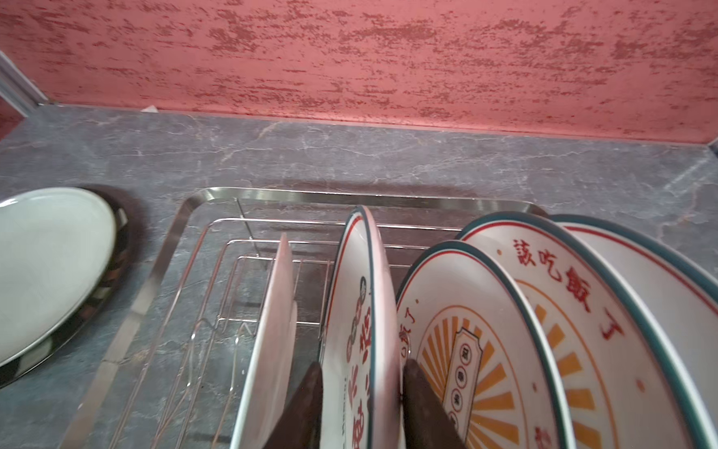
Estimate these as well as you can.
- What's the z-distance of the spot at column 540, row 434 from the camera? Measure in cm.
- about 10.3 centimetres
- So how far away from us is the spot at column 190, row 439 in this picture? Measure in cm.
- about 23.9 centimetres
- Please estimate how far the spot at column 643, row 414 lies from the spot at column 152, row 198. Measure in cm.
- about 48.2 centimetres
